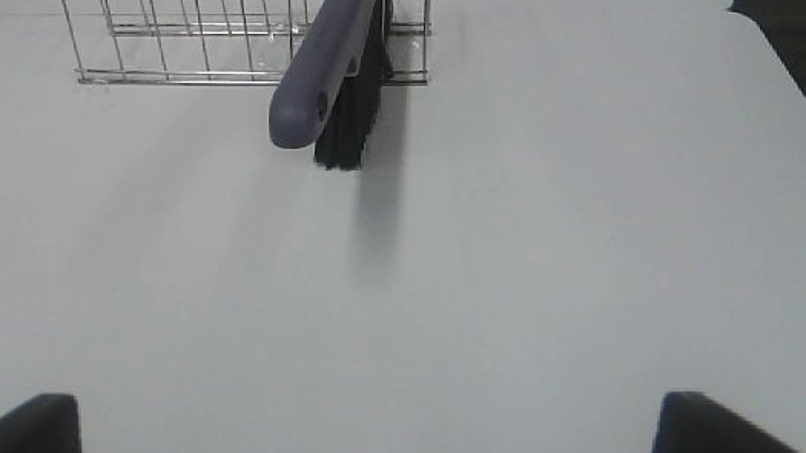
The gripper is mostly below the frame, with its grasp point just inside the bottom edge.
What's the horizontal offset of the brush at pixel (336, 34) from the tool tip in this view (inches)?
left by 0.4 inches
